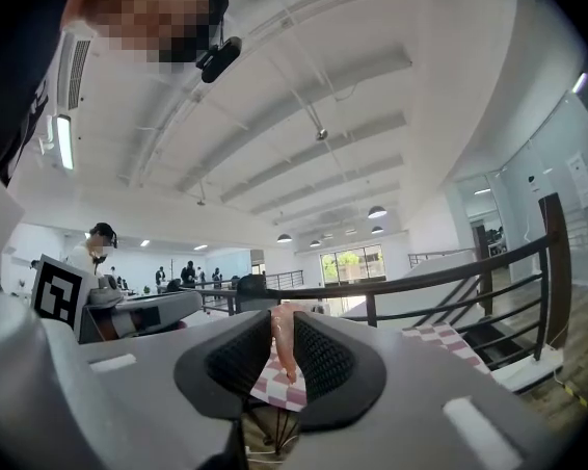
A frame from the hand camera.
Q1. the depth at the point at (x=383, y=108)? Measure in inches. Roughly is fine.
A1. 93 inches

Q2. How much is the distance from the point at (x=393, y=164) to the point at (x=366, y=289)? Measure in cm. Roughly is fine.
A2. 452 centimetres

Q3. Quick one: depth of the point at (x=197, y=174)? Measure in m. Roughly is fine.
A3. 3.24 metres

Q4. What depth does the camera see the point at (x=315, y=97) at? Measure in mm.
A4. 1915 millimetres

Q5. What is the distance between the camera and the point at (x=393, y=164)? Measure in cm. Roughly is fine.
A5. 394 centimetres

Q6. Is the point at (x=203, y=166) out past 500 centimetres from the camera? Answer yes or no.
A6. no

